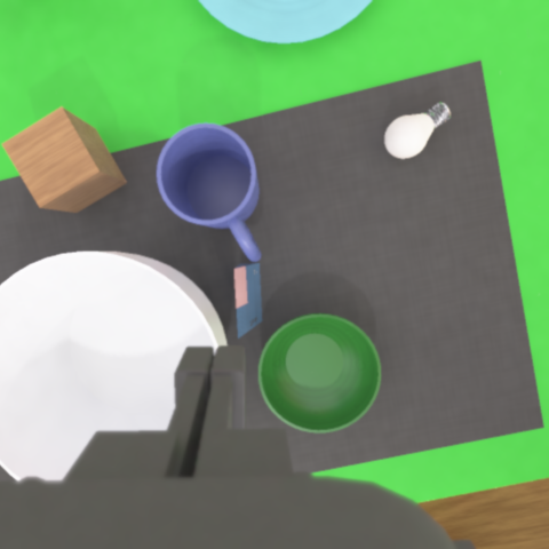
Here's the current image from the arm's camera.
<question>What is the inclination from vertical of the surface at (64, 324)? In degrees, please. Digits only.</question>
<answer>26</answer>
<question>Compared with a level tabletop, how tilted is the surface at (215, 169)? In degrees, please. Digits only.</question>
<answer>0</answer>
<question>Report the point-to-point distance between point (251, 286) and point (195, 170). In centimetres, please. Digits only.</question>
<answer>11.8</answer>
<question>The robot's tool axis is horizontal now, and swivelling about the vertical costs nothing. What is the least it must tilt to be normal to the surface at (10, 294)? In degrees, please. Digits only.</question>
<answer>1</answer>
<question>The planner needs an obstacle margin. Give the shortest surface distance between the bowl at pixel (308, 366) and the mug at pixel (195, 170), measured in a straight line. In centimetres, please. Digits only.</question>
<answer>6.0</answer>
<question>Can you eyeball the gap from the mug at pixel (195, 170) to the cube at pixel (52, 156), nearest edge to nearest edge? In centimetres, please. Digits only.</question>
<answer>5.5</answer>
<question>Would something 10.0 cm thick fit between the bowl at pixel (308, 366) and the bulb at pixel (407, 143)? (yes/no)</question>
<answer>Yes.</answer>
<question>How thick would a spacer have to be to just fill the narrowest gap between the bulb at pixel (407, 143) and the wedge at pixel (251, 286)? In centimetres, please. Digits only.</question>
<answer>15.1</answer>
